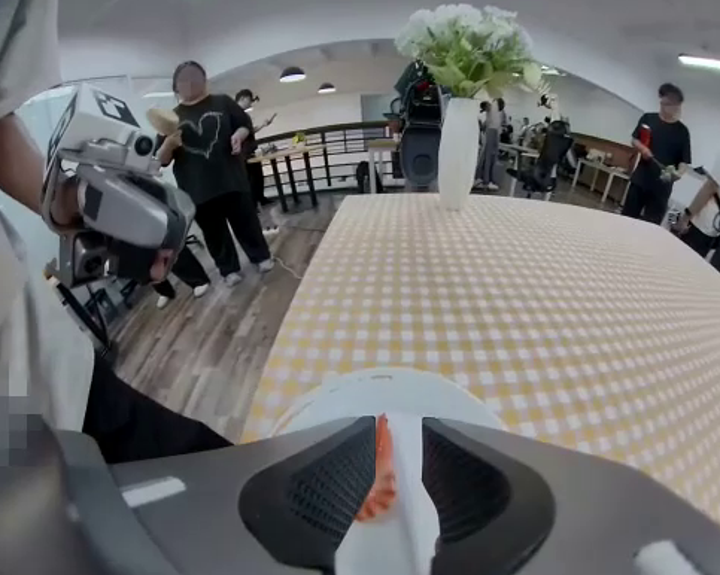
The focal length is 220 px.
<question>I want to know how far pixel x=455, y=337 is from the camera. A rough figure will do. Say it as you would aloud.</question>
<answer>seven inches</answer>
<question>How far away from the viewer does the white plate at x=371, y=394 sit? A rough figure will do. Say it as you would aloud.</question>
<answer>six inches</answer>
<question>Of pixel x=407, y=322 and pixel x=377, y=283, which one is farther from the camera?</question>
<answer>pixel x=377, y=283</answer>
<question>Give me the depth of pixel x=610, y=322. A rough figure will do. Say it as you would aloud.</question>
<answer>six inches</answer>
